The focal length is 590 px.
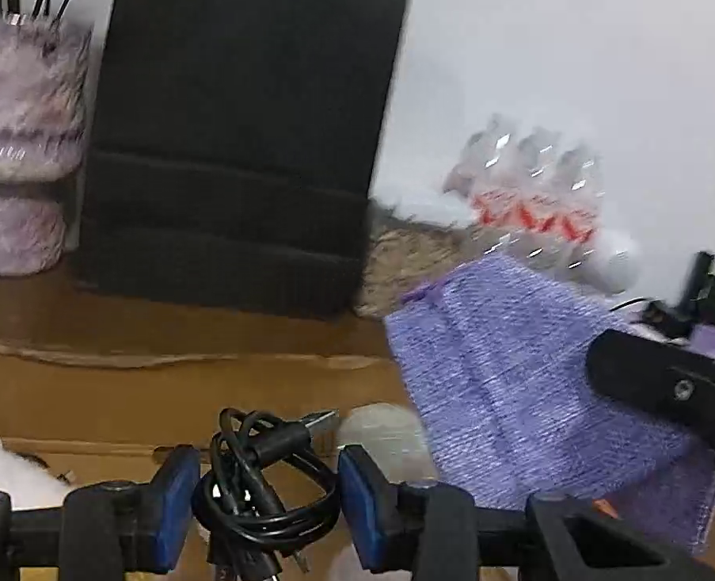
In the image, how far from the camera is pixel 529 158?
0.653 meters

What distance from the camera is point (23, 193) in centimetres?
46.8

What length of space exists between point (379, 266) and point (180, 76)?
256 mm

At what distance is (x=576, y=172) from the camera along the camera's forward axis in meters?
0.671

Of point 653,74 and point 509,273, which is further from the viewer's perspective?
point 653,74

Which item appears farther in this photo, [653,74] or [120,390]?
[653,74]

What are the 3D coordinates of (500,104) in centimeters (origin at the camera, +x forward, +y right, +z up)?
(64.2, 16.8, 21.2)

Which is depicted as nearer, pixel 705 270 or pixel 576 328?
pixel 576 328

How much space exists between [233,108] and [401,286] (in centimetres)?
23.5

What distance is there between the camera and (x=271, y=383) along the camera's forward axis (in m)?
0.326

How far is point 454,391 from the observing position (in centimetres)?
19.2

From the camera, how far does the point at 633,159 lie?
0.704 meters

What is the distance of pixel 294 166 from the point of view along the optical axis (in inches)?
20.14

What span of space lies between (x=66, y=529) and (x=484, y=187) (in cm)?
60.0

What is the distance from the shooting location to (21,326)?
41.7 cm

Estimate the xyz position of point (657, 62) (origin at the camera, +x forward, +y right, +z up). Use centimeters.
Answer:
(65.8, 39.9, 29.4)

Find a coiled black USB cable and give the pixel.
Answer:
(264, 497)

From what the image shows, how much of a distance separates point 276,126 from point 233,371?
25.9 centimetres

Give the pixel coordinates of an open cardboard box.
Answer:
[86,374]
